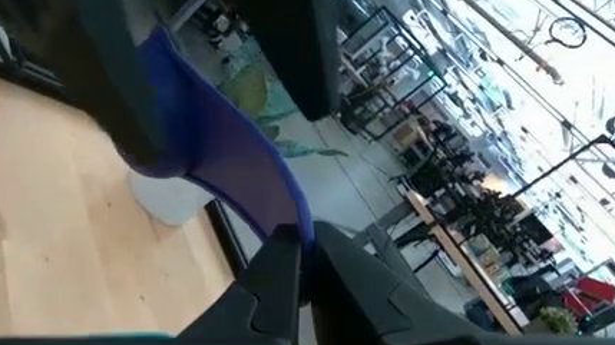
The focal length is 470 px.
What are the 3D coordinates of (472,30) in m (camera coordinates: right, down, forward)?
(1.653, -1.445, 4.885)

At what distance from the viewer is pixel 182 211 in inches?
20.70

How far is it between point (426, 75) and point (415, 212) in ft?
8.885

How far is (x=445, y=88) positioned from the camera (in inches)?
196.47

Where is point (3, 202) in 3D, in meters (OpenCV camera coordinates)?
(-0.252, 0.025, 0.356)

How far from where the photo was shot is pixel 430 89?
503.7cm

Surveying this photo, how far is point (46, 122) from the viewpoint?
464 mm

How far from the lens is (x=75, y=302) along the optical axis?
14.00 inches

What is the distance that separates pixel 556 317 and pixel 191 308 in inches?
91.10

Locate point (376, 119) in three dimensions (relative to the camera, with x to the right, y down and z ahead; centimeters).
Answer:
(73.3, -58.4, 519.1)

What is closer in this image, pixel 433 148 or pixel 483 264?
pixel 483 264

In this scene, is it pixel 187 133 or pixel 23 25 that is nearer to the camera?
pixel 23 25

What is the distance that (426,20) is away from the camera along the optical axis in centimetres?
503.3

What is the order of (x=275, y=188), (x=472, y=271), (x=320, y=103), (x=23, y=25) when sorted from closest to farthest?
1. (x=23, y=25)
2. (x=275, y=188)
3. (x=320, y=103)
4. (x=472, y=271)

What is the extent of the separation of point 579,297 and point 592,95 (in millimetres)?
2189

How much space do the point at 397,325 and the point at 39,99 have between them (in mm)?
525

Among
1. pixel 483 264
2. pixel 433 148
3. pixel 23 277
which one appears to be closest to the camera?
pixel 23 277

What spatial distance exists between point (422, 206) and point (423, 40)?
291.9 cm

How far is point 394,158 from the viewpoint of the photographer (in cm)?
511.1

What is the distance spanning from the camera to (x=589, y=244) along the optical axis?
12.240ft

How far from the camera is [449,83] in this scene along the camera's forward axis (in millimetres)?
4978

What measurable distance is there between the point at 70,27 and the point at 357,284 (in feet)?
0.244

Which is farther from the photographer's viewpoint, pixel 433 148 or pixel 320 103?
pixel 433 148
